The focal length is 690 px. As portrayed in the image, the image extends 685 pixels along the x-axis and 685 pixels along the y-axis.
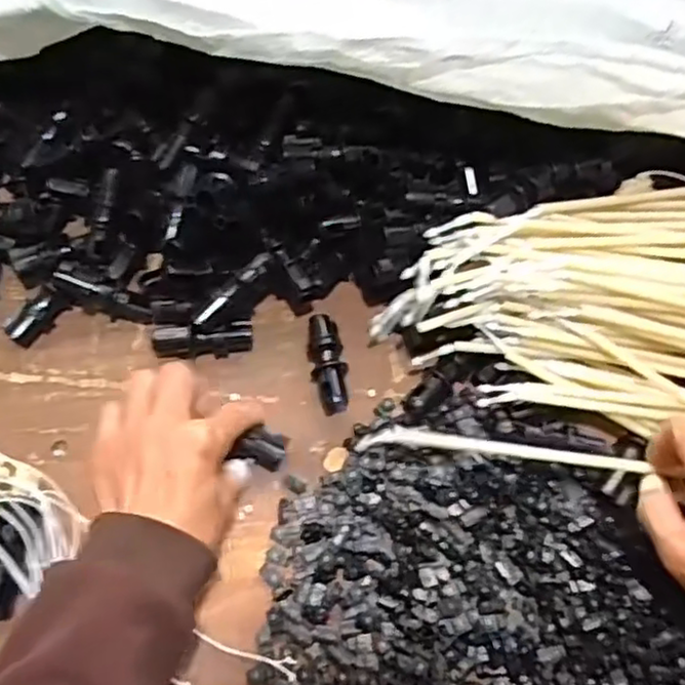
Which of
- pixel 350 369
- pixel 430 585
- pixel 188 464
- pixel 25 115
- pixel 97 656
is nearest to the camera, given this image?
pixel 97 656

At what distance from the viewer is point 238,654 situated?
0.389 m

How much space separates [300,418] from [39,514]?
16.7cm

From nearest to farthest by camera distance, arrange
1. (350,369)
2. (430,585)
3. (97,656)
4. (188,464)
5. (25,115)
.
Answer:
1. (97,656)
2. (188,464)
3. (430,585)
4. (350,369)
5. (25,115)

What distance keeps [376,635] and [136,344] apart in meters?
0.247

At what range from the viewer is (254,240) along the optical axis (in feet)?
1.601

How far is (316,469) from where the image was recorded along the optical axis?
0.437m

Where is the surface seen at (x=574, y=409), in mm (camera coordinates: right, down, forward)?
(145, 42, 433)

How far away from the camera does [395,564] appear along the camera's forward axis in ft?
1.328

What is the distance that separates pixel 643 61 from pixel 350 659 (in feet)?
1.247

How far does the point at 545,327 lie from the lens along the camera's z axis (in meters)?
0.431

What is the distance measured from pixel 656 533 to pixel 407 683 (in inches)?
6.13

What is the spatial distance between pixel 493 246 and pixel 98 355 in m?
0.274

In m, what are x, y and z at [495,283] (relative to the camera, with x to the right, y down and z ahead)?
(0.093, -0.036, 0.423)

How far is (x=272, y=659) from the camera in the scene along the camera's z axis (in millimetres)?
388

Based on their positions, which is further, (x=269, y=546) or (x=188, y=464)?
(x=269, y=546)

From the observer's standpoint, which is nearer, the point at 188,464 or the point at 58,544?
the point at 188,464

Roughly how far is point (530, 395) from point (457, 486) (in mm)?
73

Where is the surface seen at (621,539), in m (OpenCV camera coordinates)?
(0.164, 0.116, 0.407)

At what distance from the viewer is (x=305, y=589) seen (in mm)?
404

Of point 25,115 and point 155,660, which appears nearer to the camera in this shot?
point 155,660

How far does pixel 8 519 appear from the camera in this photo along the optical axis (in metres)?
0.398

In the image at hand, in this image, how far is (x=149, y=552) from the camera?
31.7 centimetres
